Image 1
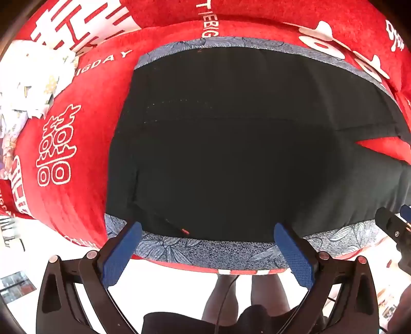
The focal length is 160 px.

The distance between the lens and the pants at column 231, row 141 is 0.178 m.
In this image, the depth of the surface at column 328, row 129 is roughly 0.161 m.
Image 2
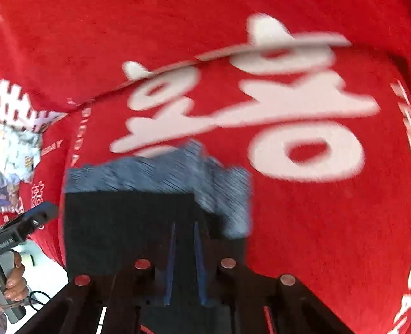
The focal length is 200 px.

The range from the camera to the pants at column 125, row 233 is 0.172 m.
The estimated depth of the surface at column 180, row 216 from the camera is 0.153 m.
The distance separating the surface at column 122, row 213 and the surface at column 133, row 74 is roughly 0.194 m.
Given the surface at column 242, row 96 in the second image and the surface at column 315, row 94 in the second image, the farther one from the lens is the surface at column 242, row 96 in the second image.
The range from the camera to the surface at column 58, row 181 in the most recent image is 0.454 m.
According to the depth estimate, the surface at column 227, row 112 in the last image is 0.221 m from the camera.
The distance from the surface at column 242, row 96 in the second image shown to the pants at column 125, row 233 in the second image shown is 0.196 m.
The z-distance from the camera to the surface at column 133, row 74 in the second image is 0.246 m.
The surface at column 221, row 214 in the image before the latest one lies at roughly 0.174 m from the camera.
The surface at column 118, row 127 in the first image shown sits 0.218 m from the camera.
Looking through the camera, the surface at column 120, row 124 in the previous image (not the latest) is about 0.217 m away.
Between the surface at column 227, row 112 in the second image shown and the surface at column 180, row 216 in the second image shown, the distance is 0.130 m.
